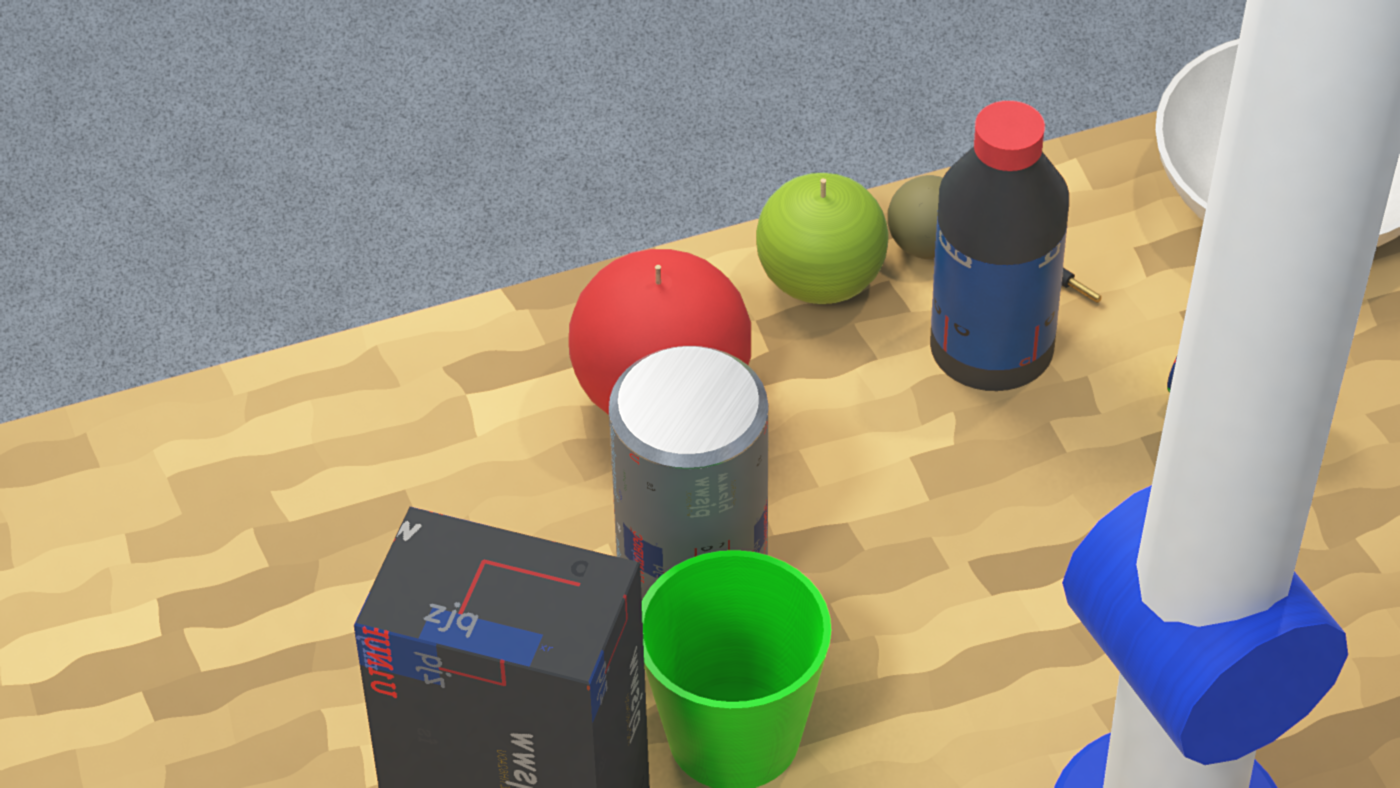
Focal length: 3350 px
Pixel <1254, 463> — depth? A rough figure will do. Estimated at 1.1 m.
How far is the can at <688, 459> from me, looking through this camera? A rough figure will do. Somewhere near 1.4 m.
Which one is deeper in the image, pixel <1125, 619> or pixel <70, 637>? Pixel <70, 637> is further.
